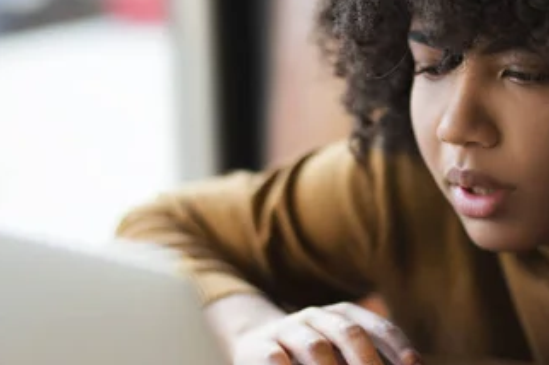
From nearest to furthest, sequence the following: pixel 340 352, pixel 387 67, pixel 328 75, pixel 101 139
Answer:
1. pixel 340 352
2. pixel 387 67
3. pixel 328 75
4. pixel 101 139

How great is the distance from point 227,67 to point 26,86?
0.58 m

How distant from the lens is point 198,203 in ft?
4.05

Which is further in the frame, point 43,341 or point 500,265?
point 500,265

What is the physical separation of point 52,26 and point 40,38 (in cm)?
4

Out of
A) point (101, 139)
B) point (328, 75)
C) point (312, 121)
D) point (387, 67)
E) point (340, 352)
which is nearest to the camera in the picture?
point (340, 352)

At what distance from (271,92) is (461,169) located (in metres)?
0.91

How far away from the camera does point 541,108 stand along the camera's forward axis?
916 mm

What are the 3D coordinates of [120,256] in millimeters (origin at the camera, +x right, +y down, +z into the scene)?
(-75, 36, 625)

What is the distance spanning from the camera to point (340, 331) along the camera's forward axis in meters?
0.91

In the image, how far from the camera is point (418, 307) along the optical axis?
47.5 inches

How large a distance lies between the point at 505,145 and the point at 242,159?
3.35ft

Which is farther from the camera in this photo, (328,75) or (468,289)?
(328,75)

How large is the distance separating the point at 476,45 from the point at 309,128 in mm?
844

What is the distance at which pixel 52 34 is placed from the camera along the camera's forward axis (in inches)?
85.4

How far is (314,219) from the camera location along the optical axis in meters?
1.22

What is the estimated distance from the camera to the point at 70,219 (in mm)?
2076

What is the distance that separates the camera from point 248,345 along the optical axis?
0.98m

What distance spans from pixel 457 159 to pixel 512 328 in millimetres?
291

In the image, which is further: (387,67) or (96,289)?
(387,67)

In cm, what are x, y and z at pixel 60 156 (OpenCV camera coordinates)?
(-37, -5, 225)

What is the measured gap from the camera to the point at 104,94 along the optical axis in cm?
238

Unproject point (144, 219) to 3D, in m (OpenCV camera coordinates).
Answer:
(-0.12, 0.03, 1.21)
